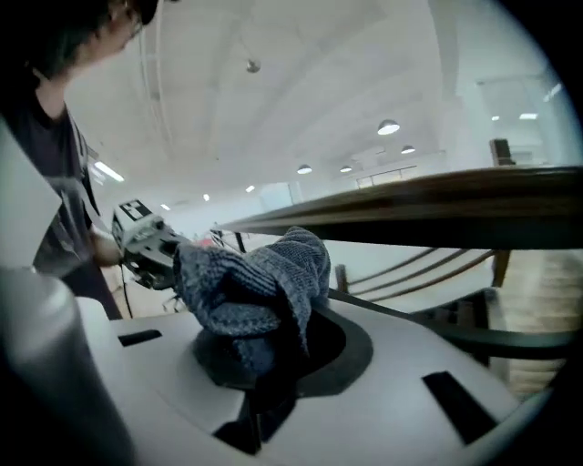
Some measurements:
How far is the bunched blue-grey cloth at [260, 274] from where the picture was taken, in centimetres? 6.7 cm
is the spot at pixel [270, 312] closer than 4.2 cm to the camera No
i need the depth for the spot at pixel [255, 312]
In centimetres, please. 6.6 cm
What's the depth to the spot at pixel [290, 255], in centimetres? 8.9 cm
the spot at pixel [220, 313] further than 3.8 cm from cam Yes
